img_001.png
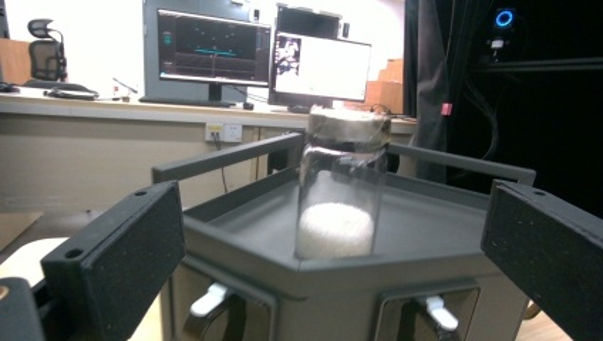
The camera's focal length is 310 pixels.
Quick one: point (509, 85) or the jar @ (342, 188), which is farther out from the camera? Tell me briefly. The more distant is point (509, 85).
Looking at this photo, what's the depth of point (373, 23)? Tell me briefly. It's 3.59 metres away.
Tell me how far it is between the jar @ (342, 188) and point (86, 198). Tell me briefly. 1.56 metres
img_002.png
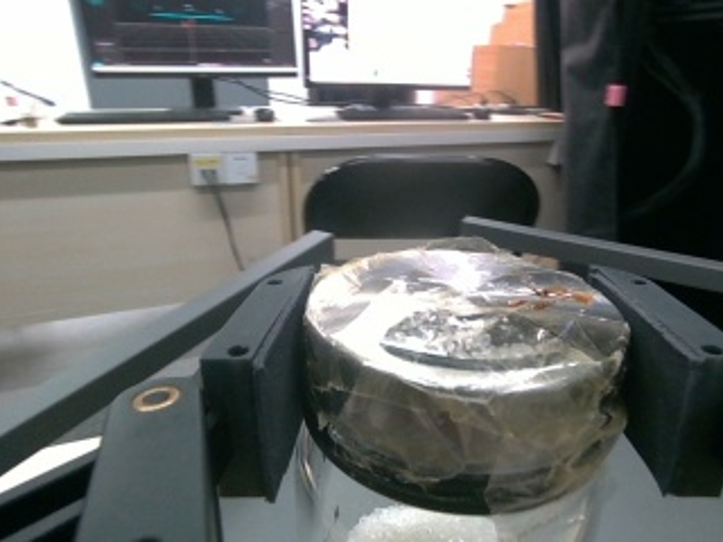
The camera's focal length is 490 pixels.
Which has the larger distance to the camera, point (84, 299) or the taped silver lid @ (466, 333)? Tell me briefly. Point (84, 299) lies farther out.
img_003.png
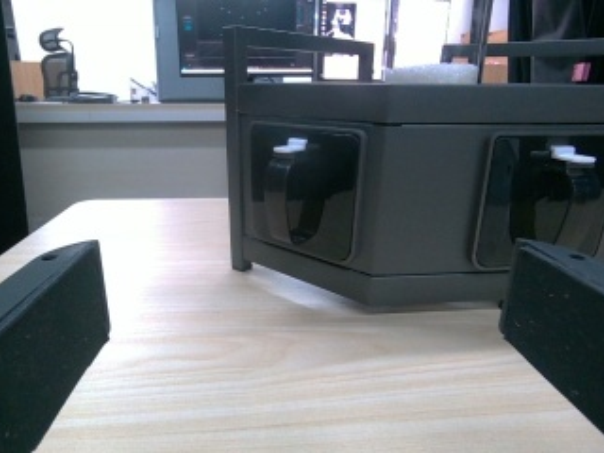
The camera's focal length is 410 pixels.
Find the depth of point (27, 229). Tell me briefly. About 1.25 metres.
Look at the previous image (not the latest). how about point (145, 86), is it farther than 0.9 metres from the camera yes
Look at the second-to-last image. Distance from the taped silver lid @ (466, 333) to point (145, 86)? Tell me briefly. Somewhere around 1.80 metres.
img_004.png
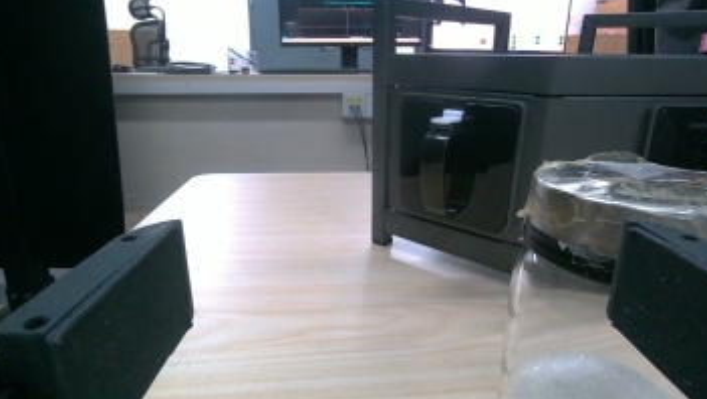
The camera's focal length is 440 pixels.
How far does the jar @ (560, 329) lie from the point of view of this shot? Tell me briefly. About 0.12 metres.
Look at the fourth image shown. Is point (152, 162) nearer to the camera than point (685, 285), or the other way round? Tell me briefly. Point (685, 285) is nearer the lens.
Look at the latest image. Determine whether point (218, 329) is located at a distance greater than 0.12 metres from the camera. yes
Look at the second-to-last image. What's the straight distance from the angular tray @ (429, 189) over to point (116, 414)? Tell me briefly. Looks like 0.21 metres.
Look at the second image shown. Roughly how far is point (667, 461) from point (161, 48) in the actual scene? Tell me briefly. Looks like 1.76 metres.
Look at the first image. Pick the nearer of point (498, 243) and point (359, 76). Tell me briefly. Pretty sure it's point (498, 243).
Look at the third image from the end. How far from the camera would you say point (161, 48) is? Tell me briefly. Close to 1.54 metres.
